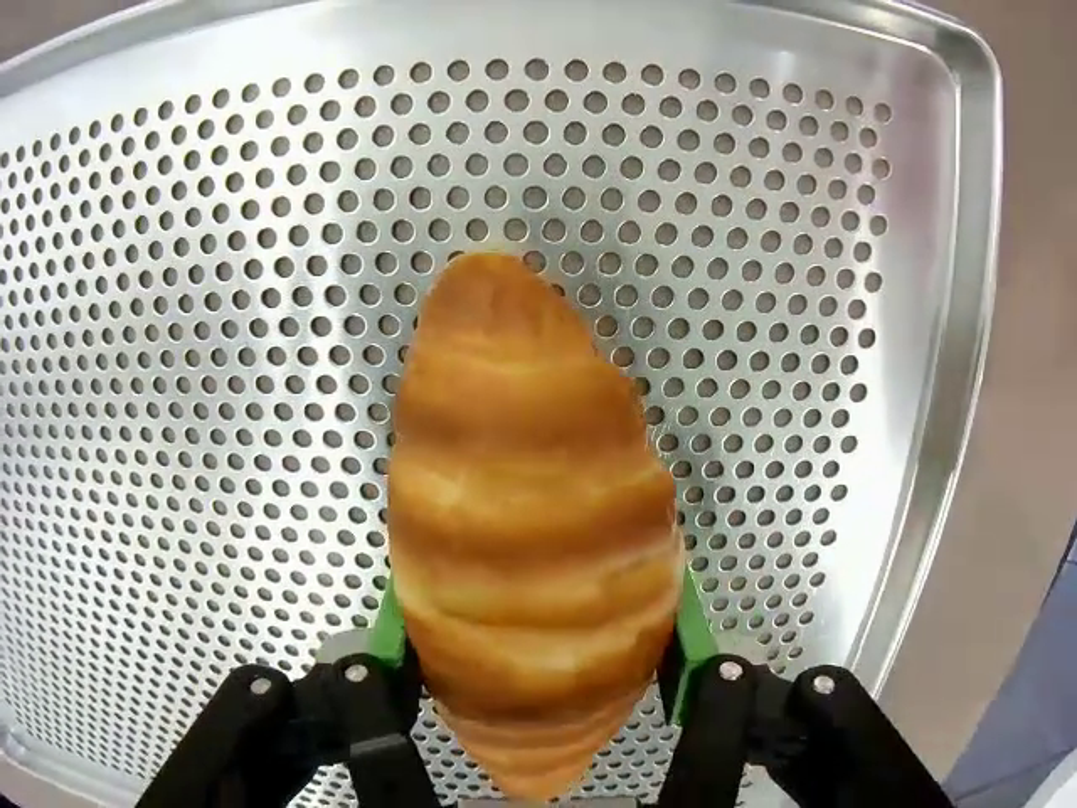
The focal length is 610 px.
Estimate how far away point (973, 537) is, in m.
0.156
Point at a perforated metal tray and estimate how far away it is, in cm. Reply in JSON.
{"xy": [753, 186], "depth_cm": 12.3}
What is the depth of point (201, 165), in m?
0.120
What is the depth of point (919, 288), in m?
0.130
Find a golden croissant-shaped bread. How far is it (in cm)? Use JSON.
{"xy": [535, 539], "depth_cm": 10.1}
